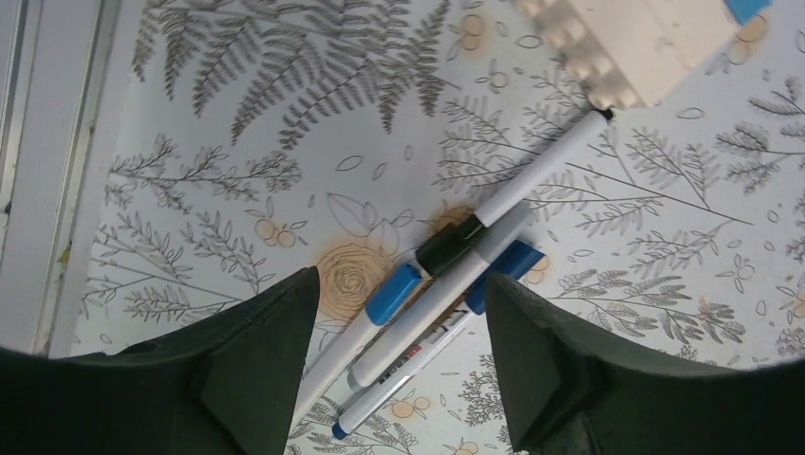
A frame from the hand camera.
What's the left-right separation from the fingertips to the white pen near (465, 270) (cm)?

Centering the tool tip on the white pen near (465, 270) calls for a sideways translation of 3.0 centimeters right.

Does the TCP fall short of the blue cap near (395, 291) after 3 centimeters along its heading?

Nope.

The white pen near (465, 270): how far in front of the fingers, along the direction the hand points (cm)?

Only counting the approach direction, the white pen near (465, 270) is forward of the fingertip plane by 2.3 centimeters.

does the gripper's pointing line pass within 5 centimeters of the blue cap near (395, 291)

Yep.

